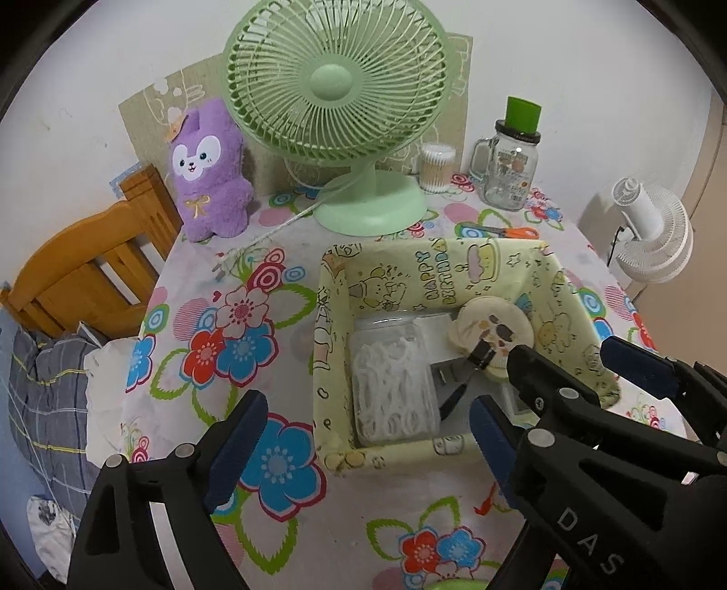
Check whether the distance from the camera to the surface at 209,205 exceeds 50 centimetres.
nope
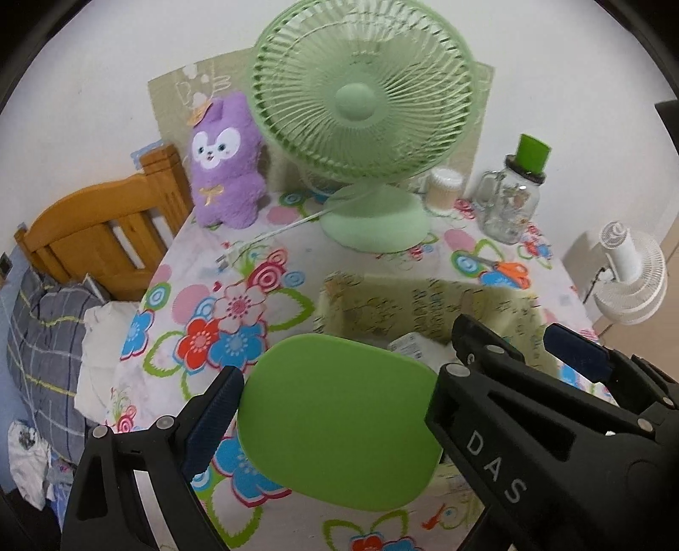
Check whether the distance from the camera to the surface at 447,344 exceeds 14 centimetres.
yep
